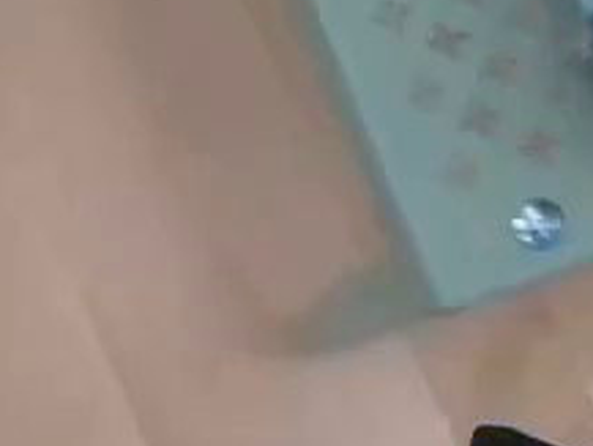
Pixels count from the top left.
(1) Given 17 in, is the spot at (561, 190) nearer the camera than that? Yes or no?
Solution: Yes
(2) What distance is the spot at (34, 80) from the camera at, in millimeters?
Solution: About 300 mm from the camera.
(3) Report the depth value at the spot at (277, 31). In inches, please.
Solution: Around 13 in.
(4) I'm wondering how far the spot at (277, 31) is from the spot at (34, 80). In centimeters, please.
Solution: Approximately 9 cm.
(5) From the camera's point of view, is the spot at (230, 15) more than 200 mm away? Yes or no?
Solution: Yes
